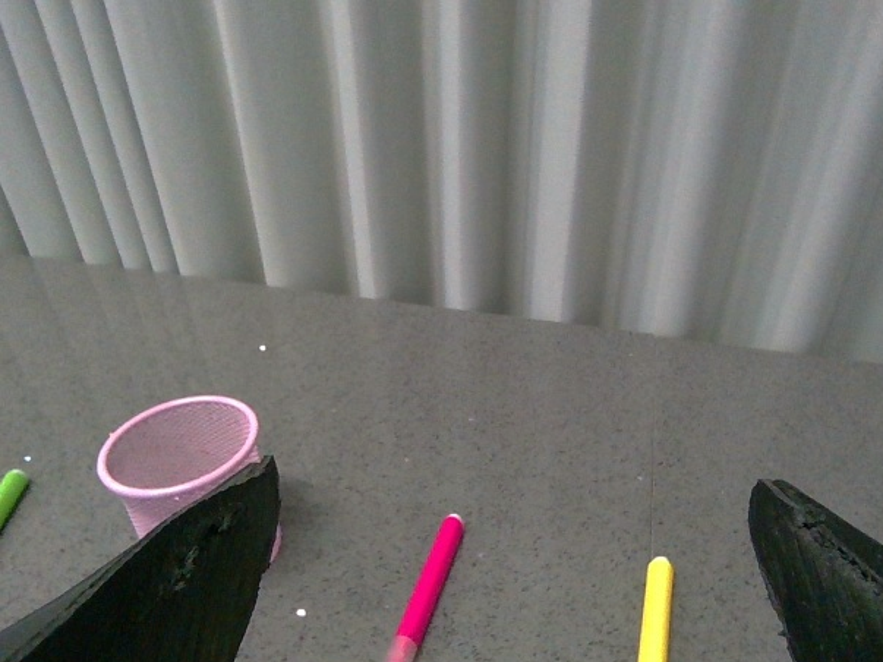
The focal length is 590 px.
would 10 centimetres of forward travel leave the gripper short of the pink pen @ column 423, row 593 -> yes
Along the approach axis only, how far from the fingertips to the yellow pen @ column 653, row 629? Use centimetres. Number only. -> 13.5
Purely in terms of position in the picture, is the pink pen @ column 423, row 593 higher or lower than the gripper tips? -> lower
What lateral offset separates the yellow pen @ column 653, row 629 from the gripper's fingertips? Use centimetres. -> 9.8 to the right
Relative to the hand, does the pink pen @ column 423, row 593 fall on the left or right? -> left
